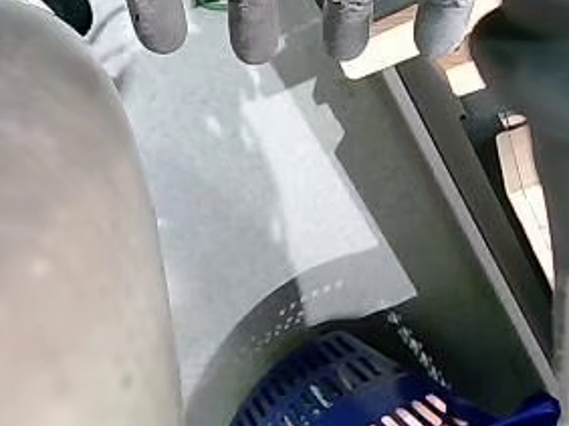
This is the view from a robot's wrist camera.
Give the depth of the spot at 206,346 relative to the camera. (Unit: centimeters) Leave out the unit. 79.1
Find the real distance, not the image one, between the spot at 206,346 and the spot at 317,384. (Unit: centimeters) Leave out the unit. 17.9
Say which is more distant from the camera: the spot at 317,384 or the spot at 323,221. spot at 323,221
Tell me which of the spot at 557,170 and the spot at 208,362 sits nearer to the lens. spot at 557,170
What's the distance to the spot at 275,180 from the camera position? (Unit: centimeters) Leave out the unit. 76.4
